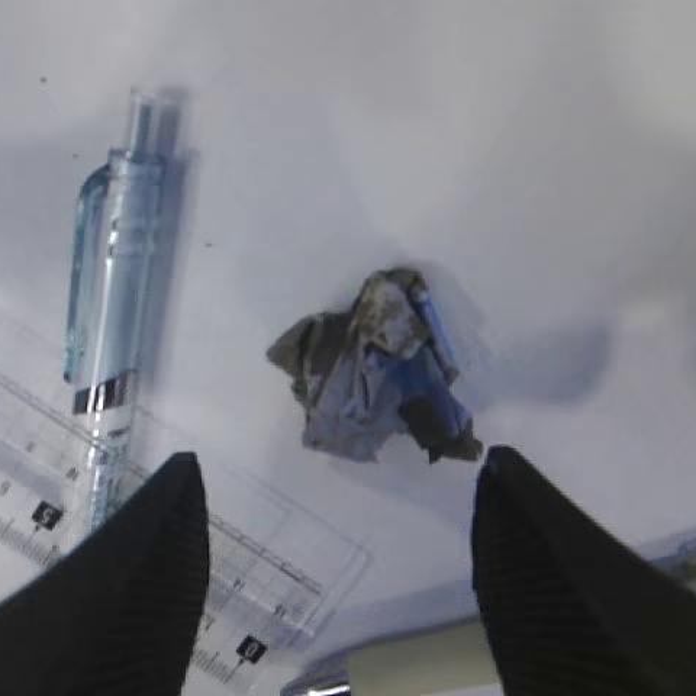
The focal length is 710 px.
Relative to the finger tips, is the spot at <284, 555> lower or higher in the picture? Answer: Lower.
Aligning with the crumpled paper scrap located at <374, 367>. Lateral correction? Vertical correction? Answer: Right: 0.8 cm, up: 1.1 cm.
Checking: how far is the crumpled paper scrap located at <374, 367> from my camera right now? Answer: Approx. 13.1 cm.
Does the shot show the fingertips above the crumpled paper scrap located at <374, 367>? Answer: No.
